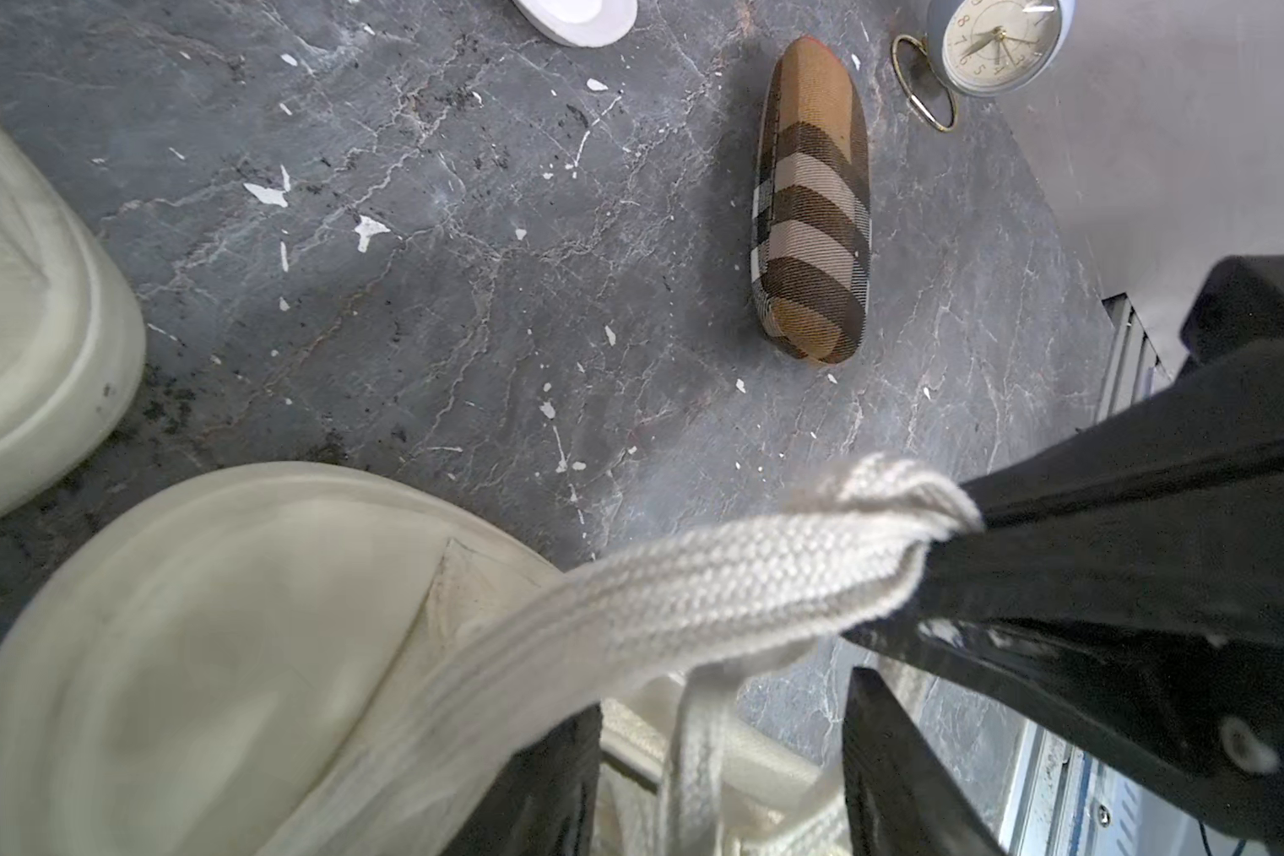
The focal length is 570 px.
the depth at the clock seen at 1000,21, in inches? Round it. 14 inches
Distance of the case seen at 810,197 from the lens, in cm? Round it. 24 centimeters
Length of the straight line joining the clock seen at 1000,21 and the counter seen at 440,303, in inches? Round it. 15 inches
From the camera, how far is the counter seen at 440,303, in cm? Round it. 18 centimeters
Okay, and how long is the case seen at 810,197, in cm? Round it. 15 centimeters
